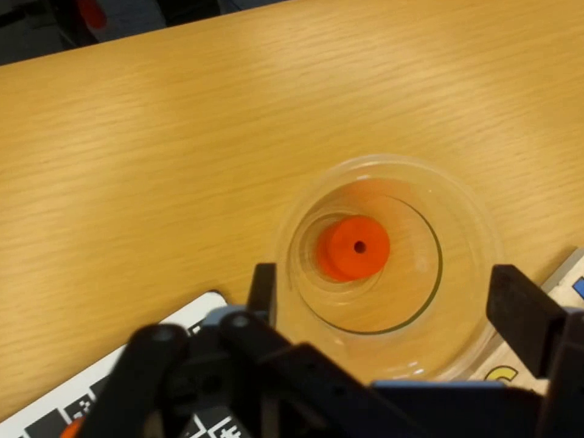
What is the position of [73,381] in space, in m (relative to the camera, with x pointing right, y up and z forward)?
(-0.123, -0.092, 0.254)

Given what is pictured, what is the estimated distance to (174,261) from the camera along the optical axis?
27.0 centimetres

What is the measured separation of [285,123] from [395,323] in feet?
0.47

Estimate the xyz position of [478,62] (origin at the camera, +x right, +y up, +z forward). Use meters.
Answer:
(0.119, 0.100, 0.283)

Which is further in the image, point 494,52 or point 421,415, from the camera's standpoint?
point 494,52

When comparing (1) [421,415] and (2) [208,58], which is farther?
(2) [208,58]

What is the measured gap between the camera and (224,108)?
272 mm

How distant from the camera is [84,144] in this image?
266mm

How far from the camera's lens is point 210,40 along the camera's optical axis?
0.889ft

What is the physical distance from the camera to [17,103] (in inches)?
10.39

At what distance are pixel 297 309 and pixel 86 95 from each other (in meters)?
0.18

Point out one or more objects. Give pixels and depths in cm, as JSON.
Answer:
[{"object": "colorless cup", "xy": [434, 206], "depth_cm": 28.2}]

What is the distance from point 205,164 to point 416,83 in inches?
5.54

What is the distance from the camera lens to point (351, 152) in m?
0.28

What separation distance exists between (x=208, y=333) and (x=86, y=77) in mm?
210

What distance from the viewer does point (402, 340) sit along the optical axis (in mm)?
277

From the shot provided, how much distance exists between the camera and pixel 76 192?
0.27 meters

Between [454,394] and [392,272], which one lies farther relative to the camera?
[392,272]
